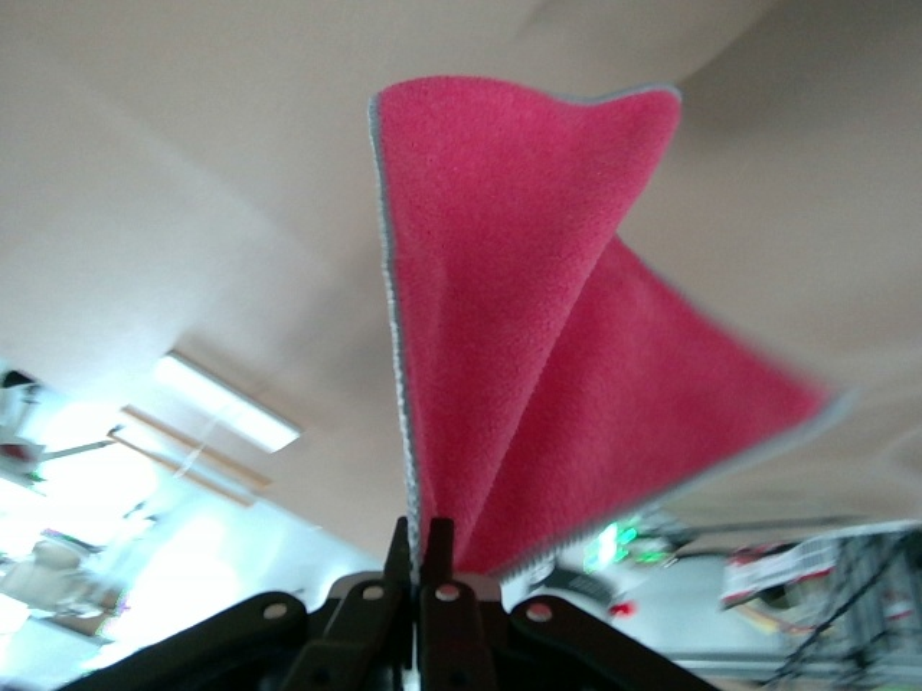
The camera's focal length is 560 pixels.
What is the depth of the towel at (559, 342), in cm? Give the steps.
True size ≈ 17.6 cm
Edges: (428, 78), (640, 506)
Apparent size = √((640 - 428)² + (506 - 78)²) = 478 px
Depth = focal length × true size / apparent size = 560 × 17.6 / 478 = 20.6 cm
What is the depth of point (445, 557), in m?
0.136
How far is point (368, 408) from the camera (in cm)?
81.0
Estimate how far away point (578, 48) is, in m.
0.375
